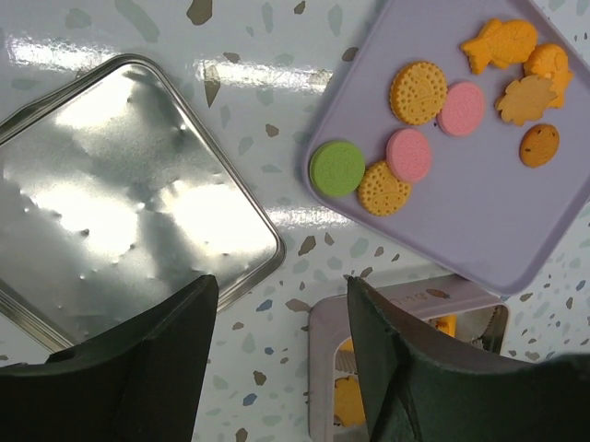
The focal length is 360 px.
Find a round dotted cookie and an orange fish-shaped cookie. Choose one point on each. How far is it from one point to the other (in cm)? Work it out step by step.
Round dotted cookie: at (418, 87), depth: about 27.7 cm
Orange fish-shaped cookie: at (507, 43), depth: about 28.4 cm
Gap across the image: about 8.3 cm
Depth gap = 28.4 - 27.7 = 0.7 cm
Distance = sqrt(gap across the image^2 + depth gap^2) = sqrt(8.3^2 + 0.7^2) = 8.3 cm
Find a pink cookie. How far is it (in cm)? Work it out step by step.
Location: (408, 147)
Edges: (409, 129), (409, 182)
Apparent size = 182 - 129 = 53 px
Actual size: about 4.3 cm
Depth = focal length * actual size / apparent size = 360 * 4.3 / 53 = 29.2 cm
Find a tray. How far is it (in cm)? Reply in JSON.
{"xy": [489, 216], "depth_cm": 35.6}
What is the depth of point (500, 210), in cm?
35.8
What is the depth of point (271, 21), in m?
0.243
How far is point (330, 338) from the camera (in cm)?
29.4
